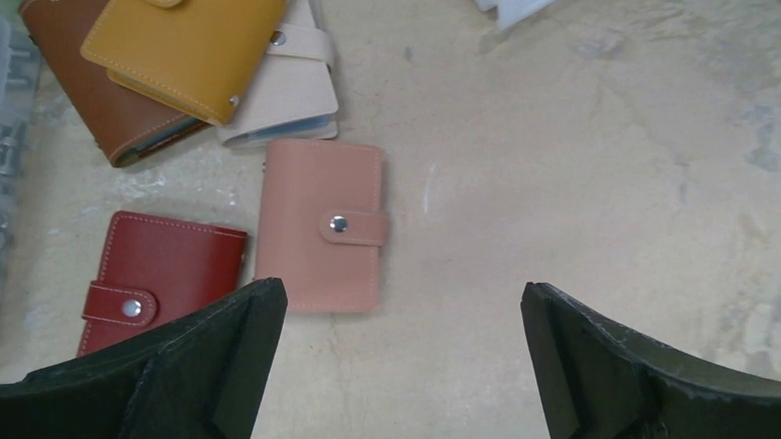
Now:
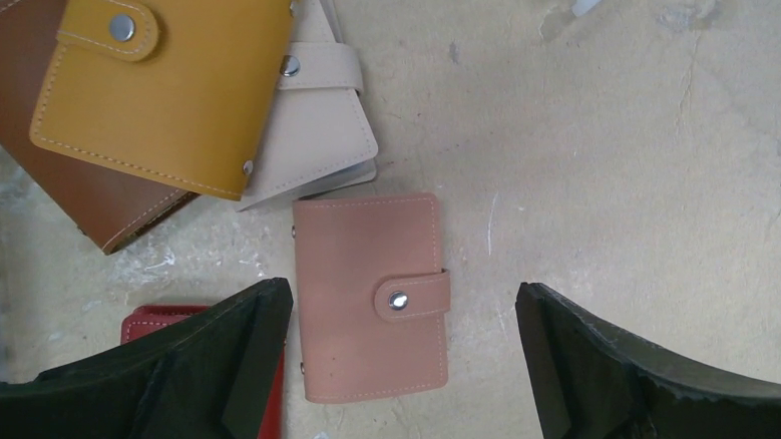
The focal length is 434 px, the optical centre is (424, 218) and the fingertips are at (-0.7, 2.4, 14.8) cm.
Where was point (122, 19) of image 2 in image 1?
out of view
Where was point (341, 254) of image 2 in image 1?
[298, 181]
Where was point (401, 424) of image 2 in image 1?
[334, 354]
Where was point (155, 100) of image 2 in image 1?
[175, 37]
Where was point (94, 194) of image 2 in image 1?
[113, 112]
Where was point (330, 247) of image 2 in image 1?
[291, 174]
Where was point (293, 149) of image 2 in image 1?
[273, 98]
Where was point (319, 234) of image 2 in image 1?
[283, 163]
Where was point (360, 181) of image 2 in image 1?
[323, 137]
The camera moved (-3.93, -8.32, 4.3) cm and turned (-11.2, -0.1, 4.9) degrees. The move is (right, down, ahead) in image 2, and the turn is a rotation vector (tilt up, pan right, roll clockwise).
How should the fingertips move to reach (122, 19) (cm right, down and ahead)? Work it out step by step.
In image 1: out of view, so can't triangulate
Depth ≈ 15.7 cm
Right of the camera ≈ -11.1 cm
Down from the camera ≈ -7.3 cm
Offset = (right, down, depth) - fingertips = (-11.1, -7.3, 15.7) - (-0.7, 2.4, 14.8) = (-10.4, -9.7, 0.9) cm
If I closed now, would that point be between the fingertips? no
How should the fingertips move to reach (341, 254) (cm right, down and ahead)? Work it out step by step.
In image 1: (298, 181)
Lens distortion: small
With the camera's turn undone = (298, 181) rotated by (11.2, 0.1, -4.9) degrees = (288, 105)
Shift in y = 105 - 254 = -149 px
Pixels from centre = 105 - 218 = -113 px
Depth = (focal length * move down - pixels from centre * move ahead) / shift = (434 * (-8.32) - (-113) * 4.3) / (-149) = (-3610.88 - (-485.9)) / (-149) = -3124.98 / (-149) = 21.0 cm
Right of the camera = (x - centre x) * depth / focal length = (341 - 424) * 21.0 / 434 = -4.0 cm
Down from the camera = (y - centre y) * depth / focal length = (254 - 218) * 21.0 / 434 = 1.7 cm
Offset = (right, down, depth) - fingertips = (-4.0, 1.7, 21.0) - (-0.7, 2.4, 14.8) = (-3.3, -0.7, 6.2) cm
If I closed now, would that point be between the fingertips? no
